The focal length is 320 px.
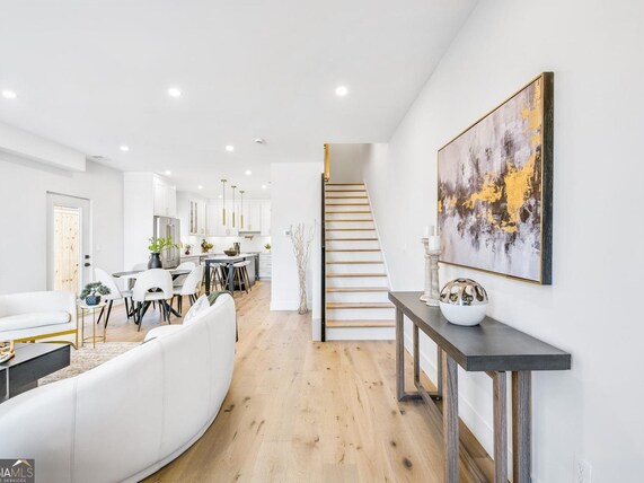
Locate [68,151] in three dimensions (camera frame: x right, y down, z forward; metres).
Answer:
(-3.98, -1.41, 5.03)

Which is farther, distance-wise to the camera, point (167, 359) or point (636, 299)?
point (167, 359)

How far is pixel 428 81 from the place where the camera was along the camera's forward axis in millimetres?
2973

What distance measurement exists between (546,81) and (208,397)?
2.50 metres

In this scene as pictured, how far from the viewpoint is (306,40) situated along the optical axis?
2.38 meters

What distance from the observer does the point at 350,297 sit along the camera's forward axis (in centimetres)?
454

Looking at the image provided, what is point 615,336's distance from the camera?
1.08 metres

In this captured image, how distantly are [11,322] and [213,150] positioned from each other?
3.33 m

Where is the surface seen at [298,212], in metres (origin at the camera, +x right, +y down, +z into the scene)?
(-0.44, -0.54, 5.93)

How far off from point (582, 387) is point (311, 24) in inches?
99.4

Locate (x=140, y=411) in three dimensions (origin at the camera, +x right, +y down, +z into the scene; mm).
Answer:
(-883, 826, 1557)

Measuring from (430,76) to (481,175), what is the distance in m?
1.49

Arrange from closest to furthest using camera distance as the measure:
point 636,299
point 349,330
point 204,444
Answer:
point 636,299
point 204,444
point 349,330

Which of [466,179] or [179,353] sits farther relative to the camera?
[466,179]

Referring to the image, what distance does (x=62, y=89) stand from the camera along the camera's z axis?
10.2 ft

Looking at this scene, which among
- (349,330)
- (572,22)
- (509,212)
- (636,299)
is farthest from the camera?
(349,330)

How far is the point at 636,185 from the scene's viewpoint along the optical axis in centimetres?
101

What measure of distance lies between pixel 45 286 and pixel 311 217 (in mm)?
4358

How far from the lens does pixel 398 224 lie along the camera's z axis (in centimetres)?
406

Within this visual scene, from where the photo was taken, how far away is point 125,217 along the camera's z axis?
6734 mm

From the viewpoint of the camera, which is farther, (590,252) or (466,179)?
(466,179)

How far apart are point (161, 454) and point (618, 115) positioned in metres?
2.54

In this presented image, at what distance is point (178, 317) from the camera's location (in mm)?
5302
